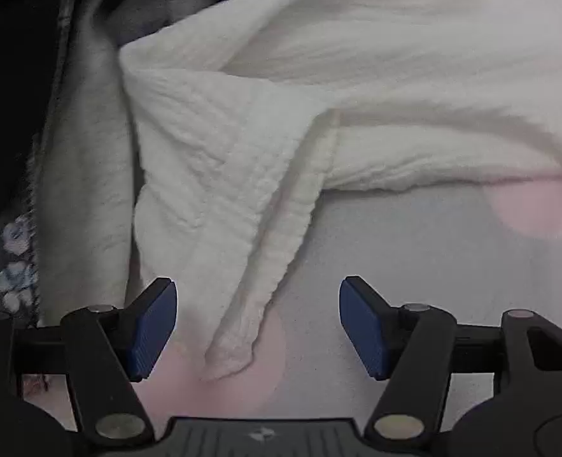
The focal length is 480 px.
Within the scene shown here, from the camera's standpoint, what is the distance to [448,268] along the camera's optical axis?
20.6 centimetres

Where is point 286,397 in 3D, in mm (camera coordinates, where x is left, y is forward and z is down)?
(-3, 200, 74)

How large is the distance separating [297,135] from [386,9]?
10.0 centimetres

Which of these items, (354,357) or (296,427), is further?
(354,357)

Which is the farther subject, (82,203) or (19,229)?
(82,203)

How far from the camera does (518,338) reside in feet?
0.287

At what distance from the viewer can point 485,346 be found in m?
0.095

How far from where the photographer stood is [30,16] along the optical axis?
153 mm

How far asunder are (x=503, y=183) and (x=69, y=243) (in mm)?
201

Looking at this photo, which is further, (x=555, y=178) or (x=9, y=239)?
(x=555, y=178)

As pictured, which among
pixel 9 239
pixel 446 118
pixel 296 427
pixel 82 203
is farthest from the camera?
pixel 446 118

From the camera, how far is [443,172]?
0.216m

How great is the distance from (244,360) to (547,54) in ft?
0.755

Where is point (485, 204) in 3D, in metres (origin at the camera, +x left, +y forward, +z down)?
(-0.097, 0.212, -0.010)

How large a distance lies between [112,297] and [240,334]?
58 millimetres

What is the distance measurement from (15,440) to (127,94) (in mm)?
193

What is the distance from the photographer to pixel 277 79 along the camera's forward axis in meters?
0.215

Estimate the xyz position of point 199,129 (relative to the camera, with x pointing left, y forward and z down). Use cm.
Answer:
(3.4, 19.5, -4.1)

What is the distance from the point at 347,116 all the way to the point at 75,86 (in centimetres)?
12.7

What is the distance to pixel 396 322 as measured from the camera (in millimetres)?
109

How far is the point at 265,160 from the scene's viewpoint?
19.0cm

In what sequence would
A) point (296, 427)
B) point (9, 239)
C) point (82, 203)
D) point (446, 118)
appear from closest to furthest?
1. point (296, 427)
2. point (9, 239)
3. point (82, 203)
4. point (446, 118)

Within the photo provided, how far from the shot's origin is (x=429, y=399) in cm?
7.1
